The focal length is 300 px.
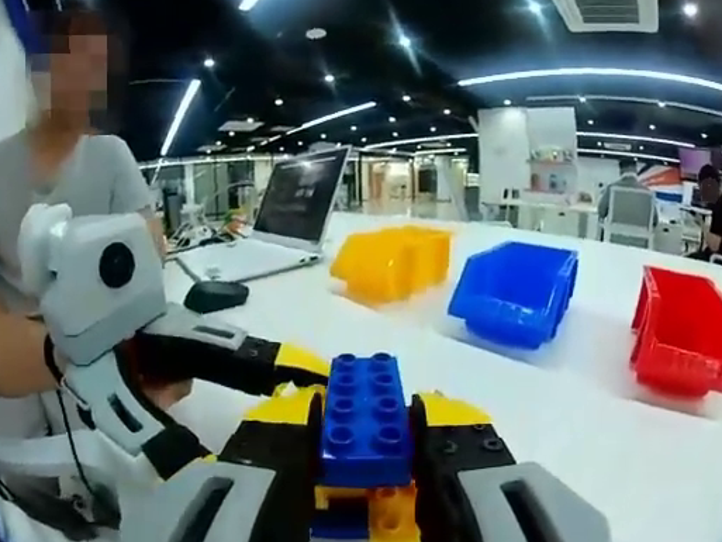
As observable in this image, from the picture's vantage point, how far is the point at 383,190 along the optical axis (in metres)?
4.907

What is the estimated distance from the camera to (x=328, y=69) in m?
3.339

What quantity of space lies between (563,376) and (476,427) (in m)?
0.204

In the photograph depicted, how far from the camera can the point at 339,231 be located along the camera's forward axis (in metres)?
1.005

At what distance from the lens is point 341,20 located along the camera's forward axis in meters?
2.231

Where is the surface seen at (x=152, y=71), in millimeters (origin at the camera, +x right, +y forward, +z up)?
(-2738, 2465, 2540)

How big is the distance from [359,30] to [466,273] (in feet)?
10.983

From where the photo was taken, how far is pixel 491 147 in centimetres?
452.4

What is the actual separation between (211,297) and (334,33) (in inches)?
132.21

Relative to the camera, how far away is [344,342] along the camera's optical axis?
0.305 m

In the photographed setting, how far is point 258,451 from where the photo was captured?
0.067 m

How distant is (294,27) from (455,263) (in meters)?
3.209

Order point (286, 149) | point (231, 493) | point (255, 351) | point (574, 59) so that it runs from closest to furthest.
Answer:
point (231, 493) < point (255, 351) < point (574, 59) < point (286, 149)

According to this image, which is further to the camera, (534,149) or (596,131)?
(596,131)

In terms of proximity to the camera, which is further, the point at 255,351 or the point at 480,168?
the point at 480,168

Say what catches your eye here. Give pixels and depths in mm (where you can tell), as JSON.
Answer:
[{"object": "yellow block", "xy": [394, 513]}, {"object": "blue block", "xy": [363, 418], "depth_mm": 95}, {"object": "laptop", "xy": [296, 203], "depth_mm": 693}, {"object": "person", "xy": [42, 196]}, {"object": "black mouse", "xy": [214, 296], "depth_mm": 375}]

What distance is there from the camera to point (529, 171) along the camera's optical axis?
3.352m

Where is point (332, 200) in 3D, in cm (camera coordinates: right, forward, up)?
(-5.8, 59.9, 14.5)
